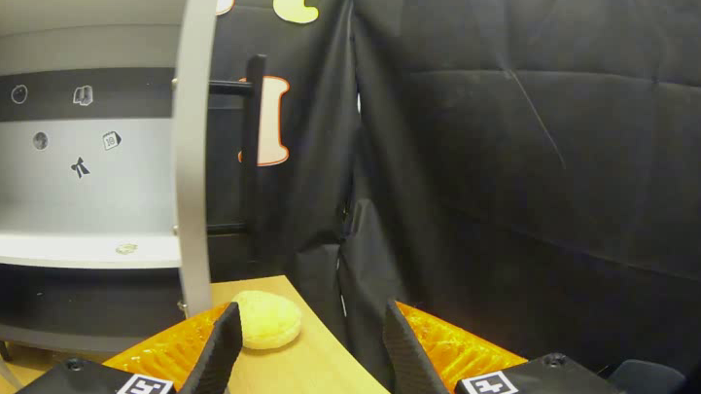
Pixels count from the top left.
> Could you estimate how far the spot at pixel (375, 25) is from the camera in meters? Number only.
0.861
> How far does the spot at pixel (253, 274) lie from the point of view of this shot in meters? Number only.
0.997
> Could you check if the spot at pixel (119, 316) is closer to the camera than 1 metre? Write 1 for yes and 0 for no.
1
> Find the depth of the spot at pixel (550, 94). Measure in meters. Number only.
0.488
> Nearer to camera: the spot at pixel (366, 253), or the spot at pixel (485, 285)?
spot at pixel (485, 285)
